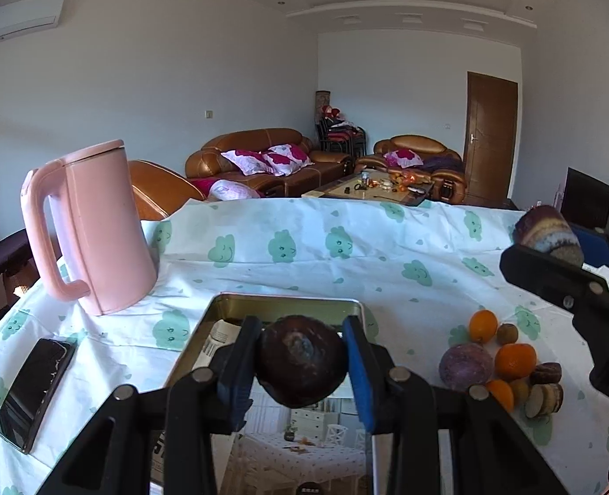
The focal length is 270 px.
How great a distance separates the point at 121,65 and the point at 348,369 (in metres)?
2.725

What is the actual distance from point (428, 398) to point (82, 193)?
0.354 m

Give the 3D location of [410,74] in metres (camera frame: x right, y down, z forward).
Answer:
(1.742, -2.844, 3.512)

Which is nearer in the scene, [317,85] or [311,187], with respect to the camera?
[311,187]

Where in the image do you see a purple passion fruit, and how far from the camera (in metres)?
[466, 368], 0.177 metres

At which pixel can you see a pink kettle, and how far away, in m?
(102, 227), 0.263 m

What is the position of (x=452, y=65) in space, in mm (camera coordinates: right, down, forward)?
(2366, -2945, 3118)

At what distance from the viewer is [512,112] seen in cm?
295.9

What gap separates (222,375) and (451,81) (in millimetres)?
4812

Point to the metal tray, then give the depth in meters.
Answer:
(230, 307), 0.277 meters

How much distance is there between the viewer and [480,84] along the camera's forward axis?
3.043 m

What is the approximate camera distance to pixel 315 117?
14.549 feet

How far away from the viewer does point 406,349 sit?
0.251 metres

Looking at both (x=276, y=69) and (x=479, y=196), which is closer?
(x=276, y=69)

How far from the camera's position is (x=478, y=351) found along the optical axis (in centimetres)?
18.3

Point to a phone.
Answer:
(35, 393)

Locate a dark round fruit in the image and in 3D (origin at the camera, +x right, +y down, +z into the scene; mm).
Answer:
(303, 360), at (0, 42, 95)

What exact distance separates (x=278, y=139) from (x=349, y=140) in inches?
49.81

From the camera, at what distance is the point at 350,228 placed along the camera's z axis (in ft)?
1.496

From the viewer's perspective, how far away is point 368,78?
3.861 meters

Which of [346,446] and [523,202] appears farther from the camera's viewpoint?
[523,202]

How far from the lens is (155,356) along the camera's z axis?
0.231 m
